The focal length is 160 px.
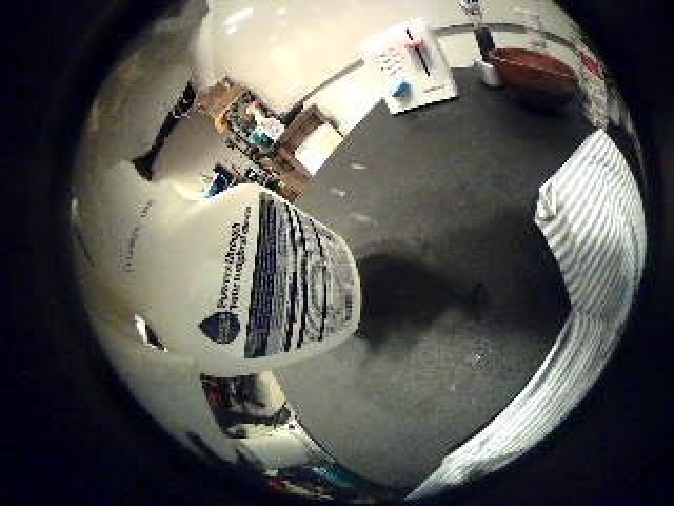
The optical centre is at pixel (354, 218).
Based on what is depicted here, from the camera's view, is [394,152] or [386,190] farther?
[394,152]

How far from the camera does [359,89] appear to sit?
2.399ft

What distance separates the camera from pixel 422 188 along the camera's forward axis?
0.200 m

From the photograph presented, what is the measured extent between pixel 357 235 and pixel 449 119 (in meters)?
0.267

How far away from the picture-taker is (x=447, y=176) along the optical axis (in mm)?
187

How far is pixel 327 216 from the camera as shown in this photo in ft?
0.919

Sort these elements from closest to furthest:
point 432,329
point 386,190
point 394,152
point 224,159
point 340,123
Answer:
point 432,329 < point 386,190 < point 394,152 < point 340,123 < point 224,159

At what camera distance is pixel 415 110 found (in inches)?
12.36

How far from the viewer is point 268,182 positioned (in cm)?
306.9

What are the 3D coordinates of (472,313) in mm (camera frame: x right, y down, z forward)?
(97, 85, 101)

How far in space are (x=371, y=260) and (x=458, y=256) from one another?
96 millimetres

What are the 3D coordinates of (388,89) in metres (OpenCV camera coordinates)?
(0.065, -0.273, 0.291)

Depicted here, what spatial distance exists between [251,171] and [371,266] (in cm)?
508.1

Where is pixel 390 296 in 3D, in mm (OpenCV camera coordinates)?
(33, 85, 150)

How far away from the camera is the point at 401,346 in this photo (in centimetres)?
11.6

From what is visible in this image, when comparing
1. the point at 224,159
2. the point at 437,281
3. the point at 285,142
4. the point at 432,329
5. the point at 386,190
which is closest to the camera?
the point at 432,329

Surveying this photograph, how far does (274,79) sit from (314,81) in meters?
0.471

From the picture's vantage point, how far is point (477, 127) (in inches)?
7.76

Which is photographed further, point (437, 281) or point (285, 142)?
point (285, 142)

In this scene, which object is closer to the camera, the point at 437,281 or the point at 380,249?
the point at 437,281

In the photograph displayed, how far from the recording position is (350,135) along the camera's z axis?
16.57 inches

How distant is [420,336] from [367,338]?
0.178 ft

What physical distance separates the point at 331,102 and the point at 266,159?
67.2 cm
